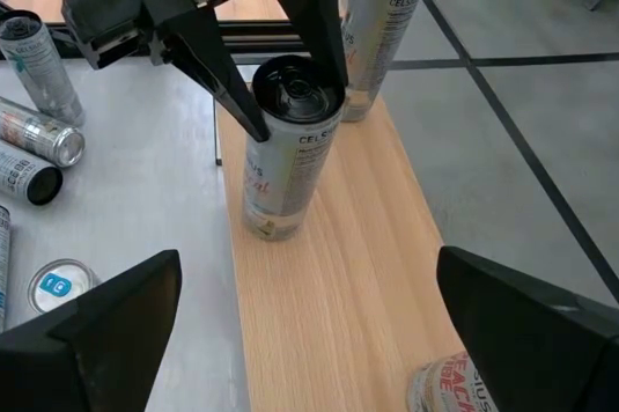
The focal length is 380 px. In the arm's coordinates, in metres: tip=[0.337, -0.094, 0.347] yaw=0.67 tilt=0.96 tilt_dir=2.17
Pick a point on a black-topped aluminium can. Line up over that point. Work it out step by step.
Black-topped aluminium can: at (299, 90)
Where the gripper would land: (260, 385)
Error right in the picture ≈ 0.007 m
Error up in the picture ≈ 0.132 m
Picture right, in the arm's axes = (cos(yaw), sin(yaw)) = (cos(0.67), sin(0.67)) = (0.784, 0.621)
Picture up, in the arm's axes = (-sin(yaw), cos(yaw)) = (-0.621, 0.784)
Move = error right × picture right + error up × picture up = 0.007 × (0.784, 0.621) + 0.132 × (-0.621, 0.784) = (-0.076, 0.108) m
Goal = tip + move = (0.337, -0.094) + (-0.076, 0.108) = (0.261, 0.014) m
Length of the move = √((-0.076)² + 0.108²) = 0.132 m
Lined up before the move (within 0.02 m)? 0.132 ≥ 0.02, so no
